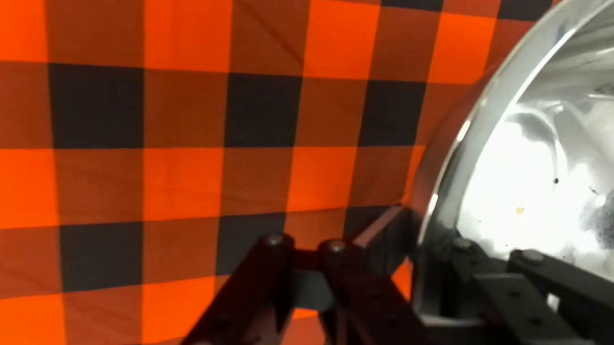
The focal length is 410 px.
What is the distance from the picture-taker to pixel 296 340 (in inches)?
3.78

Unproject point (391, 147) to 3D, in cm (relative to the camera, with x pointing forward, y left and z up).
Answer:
(26.5, -5.5, 1.6)

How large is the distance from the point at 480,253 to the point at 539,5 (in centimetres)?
21.2

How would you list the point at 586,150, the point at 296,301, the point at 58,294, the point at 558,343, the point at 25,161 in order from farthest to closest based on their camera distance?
the point at 58,294 > the point at 25,161 > the point at 586,150 > the point at 296,301 > the point at 558,343

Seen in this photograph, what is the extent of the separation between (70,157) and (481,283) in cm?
20.0

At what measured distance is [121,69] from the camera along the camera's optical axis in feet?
0.678

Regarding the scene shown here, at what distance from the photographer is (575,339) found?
0.079 metres

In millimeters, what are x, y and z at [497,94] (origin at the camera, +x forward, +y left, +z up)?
(121, -57, 23)

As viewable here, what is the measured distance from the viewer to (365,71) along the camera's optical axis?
9.54 inches

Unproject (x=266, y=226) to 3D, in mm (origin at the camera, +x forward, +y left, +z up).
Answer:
(257, 25, -33)

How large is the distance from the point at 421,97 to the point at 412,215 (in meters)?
0.137

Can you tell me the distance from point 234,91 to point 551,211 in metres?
0.169

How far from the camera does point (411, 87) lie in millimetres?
255

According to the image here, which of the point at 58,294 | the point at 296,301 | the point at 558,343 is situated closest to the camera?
the point at 558,343

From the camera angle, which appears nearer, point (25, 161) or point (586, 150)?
point (586, 150)

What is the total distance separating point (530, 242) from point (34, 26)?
0.810ft

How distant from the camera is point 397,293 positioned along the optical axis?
99 mm

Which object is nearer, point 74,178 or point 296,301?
point 296,301

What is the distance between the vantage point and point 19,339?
236 mm

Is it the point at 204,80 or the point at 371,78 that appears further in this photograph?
the point at 371,78

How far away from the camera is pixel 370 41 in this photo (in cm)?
23.7

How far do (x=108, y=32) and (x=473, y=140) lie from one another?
6.77 inches

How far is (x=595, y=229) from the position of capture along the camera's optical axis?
7.41 inches
